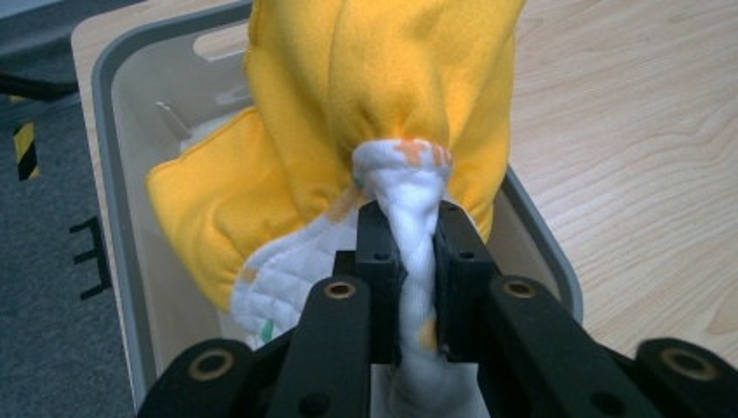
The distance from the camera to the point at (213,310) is 245mm.
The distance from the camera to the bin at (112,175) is 195mm.
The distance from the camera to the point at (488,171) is 126mm.
